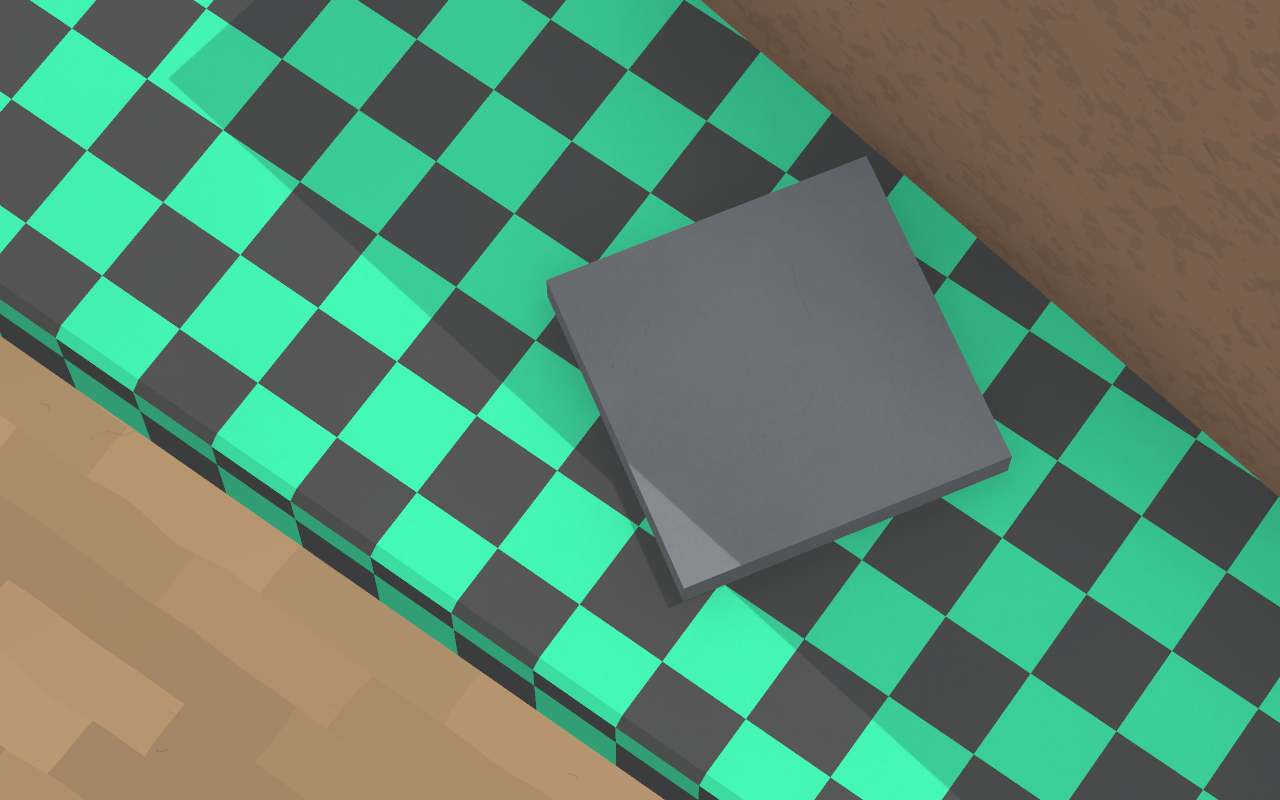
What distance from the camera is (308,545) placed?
66.2cm

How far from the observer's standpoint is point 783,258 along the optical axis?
64.8cm

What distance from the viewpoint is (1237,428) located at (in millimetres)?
632

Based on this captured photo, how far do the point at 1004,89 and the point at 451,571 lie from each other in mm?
128

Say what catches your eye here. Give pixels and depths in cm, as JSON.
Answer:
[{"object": "tile", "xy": [777, 377], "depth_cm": 64.0}]

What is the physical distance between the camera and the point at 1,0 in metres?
0.674

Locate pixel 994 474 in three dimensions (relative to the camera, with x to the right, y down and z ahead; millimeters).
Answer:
(62, 13, 641)

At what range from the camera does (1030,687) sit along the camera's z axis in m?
0.628

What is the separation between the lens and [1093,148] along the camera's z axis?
0.592 m

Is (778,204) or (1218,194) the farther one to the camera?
(778,204)

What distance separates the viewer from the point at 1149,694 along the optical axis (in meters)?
0.628

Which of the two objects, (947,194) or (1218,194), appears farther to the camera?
(947,194)

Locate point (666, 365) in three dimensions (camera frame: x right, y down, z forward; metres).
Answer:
(0.005, -0.006, 0.641)

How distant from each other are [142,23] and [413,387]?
0.088 m

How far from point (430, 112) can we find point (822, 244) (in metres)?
0.077

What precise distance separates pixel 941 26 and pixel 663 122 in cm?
7.9

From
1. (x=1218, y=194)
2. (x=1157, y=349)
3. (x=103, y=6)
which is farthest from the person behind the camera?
(x=103, y=6)

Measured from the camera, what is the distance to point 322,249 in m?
0.656
